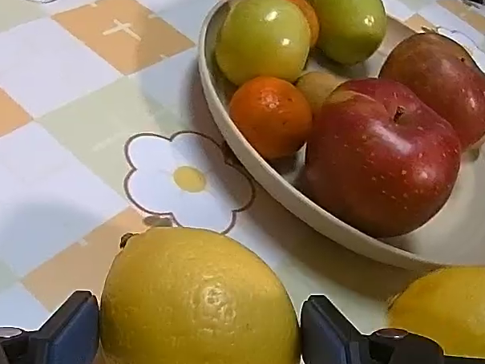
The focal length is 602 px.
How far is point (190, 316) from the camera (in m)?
0.14
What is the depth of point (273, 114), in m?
0.25
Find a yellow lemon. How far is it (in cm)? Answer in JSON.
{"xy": [200, 331], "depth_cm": 13.5}
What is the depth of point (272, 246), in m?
0.24
